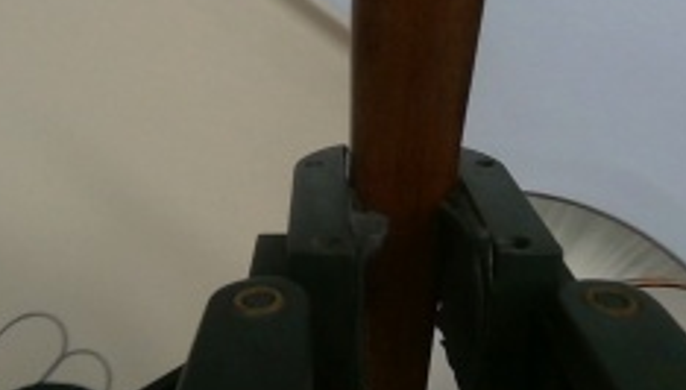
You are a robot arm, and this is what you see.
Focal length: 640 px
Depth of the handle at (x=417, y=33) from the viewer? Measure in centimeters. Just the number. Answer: 7.8
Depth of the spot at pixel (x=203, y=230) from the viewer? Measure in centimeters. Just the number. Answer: 24.9
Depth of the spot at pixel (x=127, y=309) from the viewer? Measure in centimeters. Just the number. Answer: 24.3
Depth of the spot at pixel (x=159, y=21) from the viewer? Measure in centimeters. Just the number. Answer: 26.3
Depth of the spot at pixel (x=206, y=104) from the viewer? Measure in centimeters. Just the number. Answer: 25.7
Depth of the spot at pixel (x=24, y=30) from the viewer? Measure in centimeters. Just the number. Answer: 26.2
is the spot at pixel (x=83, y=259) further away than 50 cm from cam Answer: no
